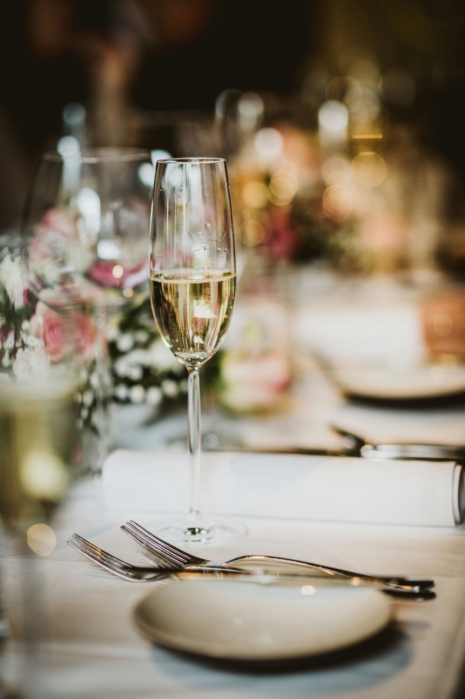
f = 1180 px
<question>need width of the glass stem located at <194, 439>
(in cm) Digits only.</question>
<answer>0.8</answer>
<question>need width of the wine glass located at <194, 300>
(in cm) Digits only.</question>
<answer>4.9</answer>
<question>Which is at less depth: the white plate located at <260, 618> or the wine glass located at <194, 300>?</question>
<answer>white plate</answer>
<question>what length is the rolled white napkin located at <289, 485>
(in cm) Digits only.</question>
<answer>23.2</answer>
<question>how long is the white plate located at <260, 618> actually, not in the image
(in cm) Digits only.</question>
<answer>12.5</answer>
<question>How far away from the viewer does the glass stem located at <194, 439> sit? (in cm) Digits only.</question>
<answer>71.7</answer>
